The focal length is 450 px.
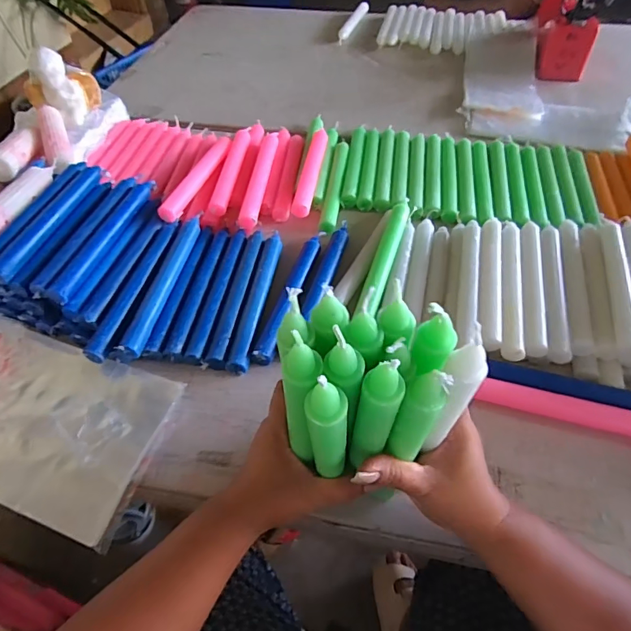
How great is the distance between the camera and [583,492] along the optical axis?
1.290ft

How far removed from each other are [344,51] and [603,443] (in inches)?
36.60

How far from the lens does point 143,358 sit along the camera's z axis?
1.550 feet

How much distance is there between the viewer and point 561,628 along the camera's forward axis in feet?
0.946

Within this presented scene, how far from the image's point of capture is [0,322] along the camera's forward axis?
1.631 ft

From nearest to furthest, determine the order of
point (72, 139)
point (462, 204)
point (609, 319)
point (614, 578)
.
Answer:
point (614, 578), point (609, 319), point (462, 204), point (72, 139)

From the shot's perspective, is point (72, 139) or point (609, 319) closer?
point (609, 319)

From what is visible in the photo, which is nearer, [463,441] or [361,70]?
[463,441]

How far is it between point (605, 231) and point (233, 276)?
44.3cm

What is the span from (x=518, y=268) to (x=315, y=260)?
23.4 centimetres

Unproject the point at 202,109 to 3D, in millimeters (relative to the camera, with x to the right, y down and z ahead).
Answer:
(-218, -396, 860)

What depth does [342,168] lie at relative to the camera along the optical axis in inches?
26.11

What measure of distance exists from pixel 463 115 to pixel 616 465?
23.95 inches

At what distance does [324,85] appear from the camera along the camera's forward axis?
2.966ft

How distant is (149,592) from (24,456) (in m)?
0.187

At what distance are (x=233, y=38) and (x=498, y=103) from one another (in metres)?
0.632

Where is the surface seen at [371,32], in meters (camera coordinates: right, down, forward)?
(0.126, -0.641, 1.014)

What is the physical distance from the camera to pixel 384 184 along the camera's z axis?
0.639 m

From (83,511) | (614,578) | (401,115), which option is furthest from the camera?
(401,115)

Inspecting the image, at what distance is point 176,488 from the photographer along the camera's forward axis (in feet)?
1.319

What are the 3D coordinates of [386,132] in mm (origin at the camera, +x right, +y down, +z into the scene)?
(117, -302, 737)

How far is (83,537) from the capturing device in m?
0.378

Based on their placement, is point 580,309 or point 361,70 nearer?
point 580,309
